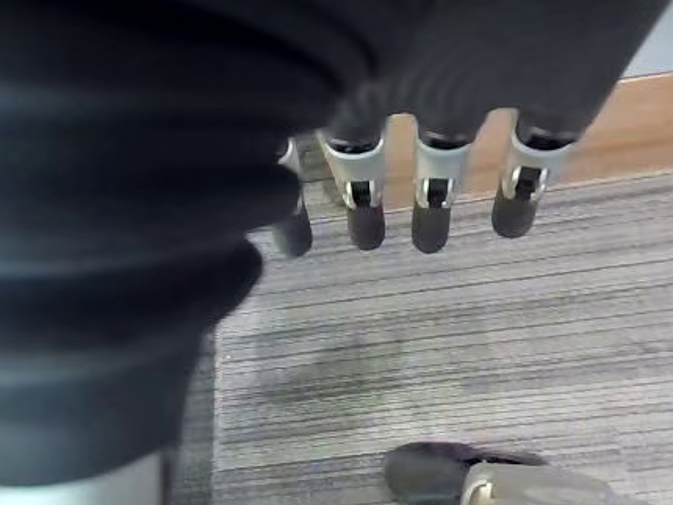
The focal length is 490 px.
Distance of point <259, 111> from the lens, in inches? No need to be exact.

Depth: 3 in.

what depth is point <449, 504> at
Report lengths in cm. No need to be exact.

Somewhere near 49 cm.

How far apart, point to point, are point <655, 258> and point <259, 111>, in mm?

Roughly 597 mm in a straight line.

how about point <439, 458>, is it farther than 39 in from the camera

no

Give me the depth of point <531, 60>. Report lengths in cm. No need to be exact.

Close to 10 cm.

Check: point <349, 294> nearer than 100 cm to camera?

yes

